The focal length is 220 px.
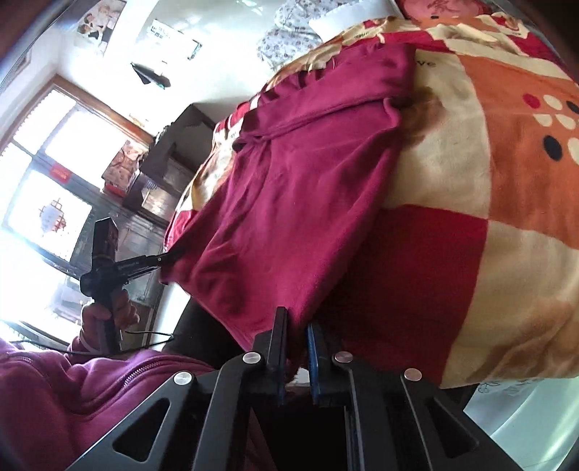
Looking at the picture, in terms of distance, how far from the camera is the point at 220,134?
633mm

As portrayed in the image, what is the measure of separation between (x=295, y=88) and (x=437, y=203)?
417 millimetres

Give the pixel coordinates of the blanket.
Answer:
[489, 203]

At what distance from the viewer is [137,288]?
2013 millimetres

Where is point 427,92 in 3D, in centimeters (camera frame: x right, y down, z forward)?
(17.7, -21.3, 18.9)

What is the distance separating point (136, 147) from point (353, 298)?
100.28 inches

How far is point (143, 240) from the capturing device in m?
2.081

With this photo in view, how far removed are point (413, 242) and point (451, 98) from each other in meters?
0.217

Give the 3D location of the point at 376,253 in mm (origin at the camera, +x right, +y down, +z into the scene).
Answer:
(65, -3, 160)

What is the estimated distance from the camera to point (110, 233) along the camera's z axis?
0.265 metres

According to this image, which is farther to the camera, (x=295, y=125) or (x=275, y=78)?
(x=275, y=78)

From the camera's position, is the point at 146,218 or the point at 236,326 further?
the point at 146,218

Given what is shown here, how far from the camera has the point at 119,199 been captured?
1.740 meters

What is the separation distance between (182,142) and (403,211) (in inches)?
98.50

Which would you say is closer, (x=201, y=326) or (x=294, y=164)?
(x=294, y=164)

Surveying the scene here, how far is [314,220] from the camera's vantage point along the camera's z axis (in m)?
0.221

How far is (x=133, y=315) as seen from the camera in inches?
11.30

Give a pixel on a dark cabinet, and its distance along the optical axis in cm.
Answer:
(152, 203), 203.3 cm

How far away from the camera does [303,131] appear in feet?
1.066
